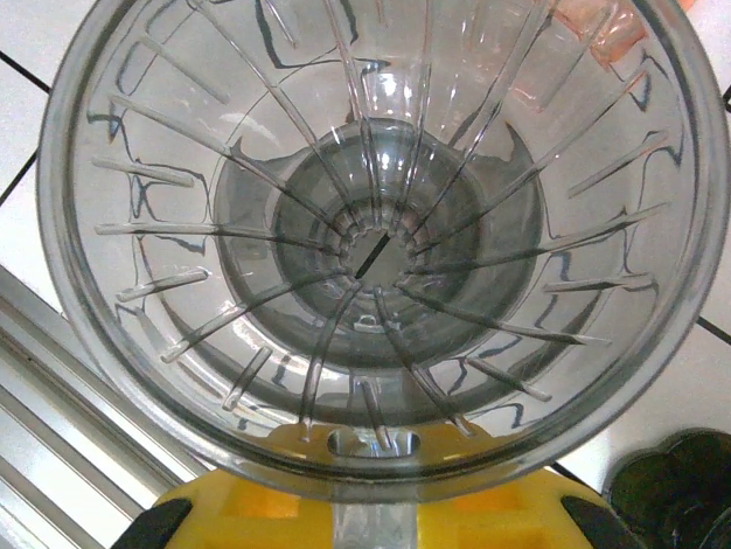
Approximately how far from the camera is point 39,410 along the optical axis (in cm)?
25.1

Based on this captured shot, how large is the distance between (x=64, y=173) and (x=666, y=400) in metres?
0.259

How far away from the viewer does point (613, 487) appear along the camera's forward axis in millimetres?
220

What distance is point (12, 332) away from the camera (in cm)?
26.0

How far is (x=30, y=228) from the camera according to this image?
266 millimetres

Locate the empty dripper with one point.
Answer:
(374, 240)

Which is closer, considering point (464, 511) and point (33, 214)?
point (464, 511)

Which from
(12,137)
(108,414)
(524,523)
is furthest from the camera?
(12,137)

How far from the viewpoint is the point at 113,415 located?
0.248 metres

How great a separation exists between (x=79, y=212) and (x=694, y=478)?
262 mm

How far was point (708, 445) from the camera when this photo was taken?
217mm

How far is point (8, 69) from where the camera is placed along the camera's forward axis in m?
0.278

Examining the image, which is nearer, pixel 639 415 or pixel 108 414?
pixel 639 415

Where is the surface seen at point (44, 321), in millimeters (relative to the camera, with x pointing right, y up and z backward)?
(-183, -27, -258)

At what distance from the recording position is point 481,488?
0.064m

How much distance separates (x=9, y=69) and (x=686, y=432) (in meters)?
0.427

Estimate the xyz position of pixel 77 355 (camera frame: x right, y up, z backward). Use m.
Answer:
(-0.161, -0.045, -0.254)
